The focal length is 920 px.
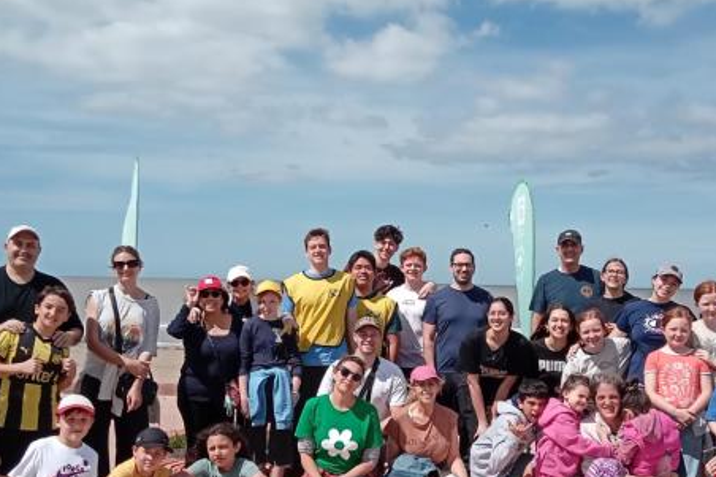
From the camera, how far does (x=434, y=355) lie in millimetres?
6548

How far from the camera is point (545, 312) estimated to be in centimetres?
665

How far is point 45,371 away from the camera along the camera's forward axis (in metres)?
5.02

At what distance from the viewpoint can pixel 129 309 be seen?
5.78 meters

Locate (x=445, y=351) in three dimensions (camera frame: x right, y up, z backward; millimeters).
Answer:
(627, -803, -6470)

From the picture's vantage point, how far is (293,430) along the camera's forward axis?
231 inches

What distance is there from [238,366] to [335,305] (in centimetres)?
81

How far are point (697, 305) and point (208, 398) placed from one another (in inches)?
126

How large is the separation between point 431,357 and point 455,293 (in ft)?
1.60

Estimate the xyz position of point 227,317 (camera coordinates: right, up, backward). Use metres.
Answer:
(-0.85, -0.52, -6.00)

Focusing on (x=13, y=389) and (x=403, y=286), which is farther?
(x=403, y=286)

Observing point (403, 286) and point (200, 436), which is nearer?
point (200, 436)

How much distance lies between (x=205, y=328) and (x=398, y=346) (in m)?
1.47

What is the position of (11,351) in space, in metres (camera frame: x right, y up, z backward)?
(-1.87, -0.61, -4.99)

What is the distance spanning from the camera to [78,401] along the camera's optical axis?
15.3ft

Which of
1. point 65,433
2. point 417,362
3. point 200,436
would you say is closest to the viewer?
point 65,433

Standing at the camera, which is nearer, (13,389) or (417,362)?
(13,389)

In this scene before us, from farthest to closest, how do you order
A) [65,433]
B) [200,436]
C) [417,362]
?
[417,362]
[200,436]
[65,433]

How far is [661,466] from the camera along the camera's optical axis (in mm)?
5162

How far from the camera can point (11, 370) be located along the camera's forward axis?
4.92 metres

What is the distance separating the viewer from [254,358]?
588cm

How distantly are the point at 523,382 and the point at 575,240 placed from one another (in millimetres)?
1390

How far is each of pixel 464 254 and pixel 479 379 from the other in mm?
1048
